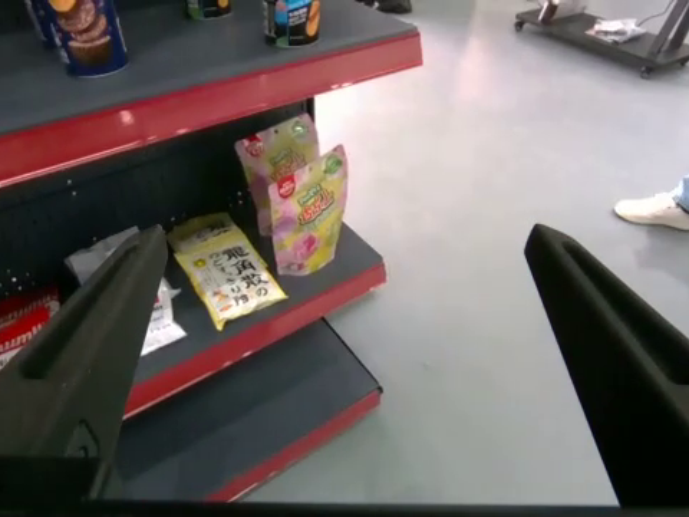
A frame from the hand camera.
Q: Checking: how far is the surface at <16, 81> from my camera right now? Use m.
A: 0.46 metres
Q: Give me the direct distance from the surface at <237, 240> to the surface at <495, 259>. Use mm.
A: 1018 millimetres
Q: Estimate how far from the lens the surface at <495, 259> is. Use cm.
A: 161 centimetres
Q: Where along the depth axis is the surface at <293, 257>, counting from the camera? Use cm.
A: 81 centimetres
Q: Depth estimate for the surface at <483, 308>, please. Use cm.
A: 146 centimetres
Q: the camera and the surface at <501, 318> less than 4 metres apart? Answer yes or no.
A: yes
